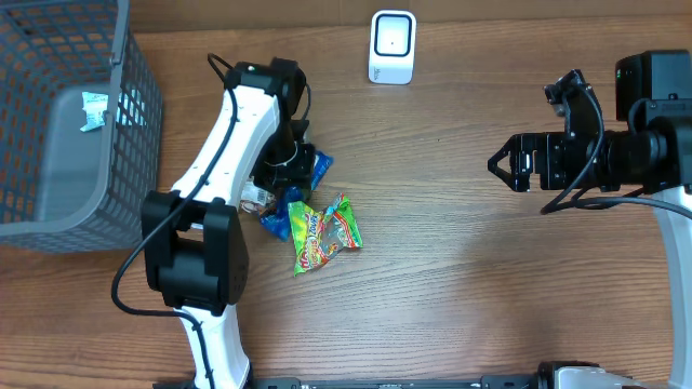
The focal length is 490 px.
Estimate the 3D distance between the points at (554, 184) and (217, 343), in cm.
43.2
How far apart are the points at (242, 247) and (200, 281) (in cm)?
5.5
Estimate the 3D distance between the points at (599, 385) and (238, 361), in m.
0.446
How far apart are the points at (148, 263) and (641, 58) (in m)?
0.531
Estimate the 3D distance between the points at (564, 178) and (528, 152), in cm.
5.1
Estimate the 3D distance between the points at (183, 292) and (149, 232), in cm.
7.5
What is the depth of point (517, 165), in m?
0.567
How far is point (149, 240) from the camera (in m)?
0.496
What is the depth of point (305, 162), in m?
0.766
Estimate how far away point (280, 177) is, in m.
0.757
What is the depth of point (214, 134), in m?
0.551
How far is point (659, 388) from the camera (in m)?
0.492
